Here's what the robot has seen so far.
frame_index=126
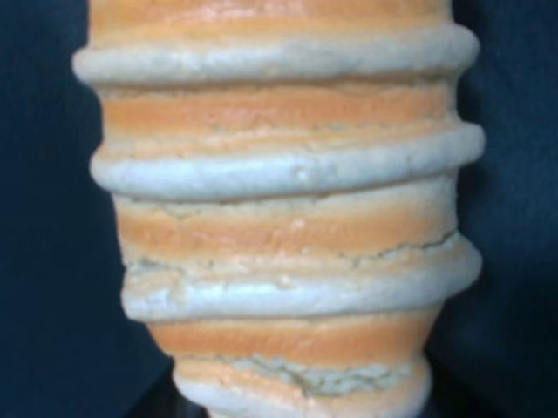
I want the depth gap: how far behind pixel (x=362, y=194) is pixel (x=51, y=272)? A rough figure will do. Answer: 5 centimeters
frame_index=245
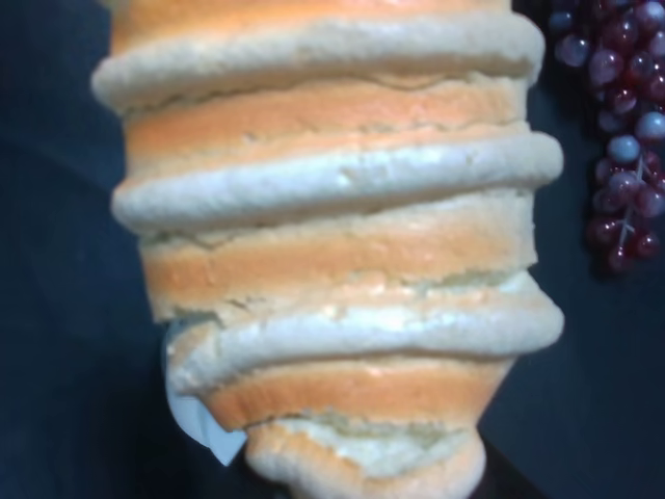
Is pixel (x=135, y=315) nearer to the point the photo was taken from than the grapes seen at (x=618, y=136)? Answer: yep
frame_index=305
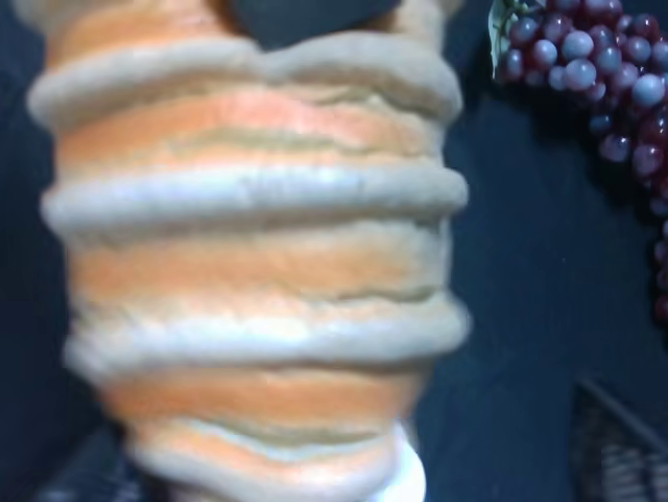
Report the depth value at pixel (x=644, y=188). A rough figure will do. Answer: 45 centimeters
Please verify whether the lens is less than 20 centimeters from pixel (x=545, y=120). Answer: nope
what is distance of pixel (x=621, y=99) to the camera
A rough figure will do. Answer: 42 centimeters
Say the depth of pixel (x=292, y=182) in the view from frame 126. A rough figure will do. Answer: 7 centimeters
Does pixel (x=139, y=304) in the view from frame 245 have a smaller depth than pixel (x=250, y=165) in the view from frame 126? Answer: nope
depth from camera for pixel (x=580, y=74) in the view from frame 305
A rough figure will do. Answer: 41 centimeters
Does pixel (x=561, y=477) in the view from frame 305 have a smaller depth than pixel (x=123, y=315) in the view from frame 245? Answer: nope
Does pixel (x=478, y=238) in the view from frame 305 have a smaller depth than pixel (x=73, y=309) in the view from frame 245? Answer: nope
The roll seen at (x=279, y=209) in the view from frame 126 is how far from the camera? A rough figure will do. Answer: 7 centimeters
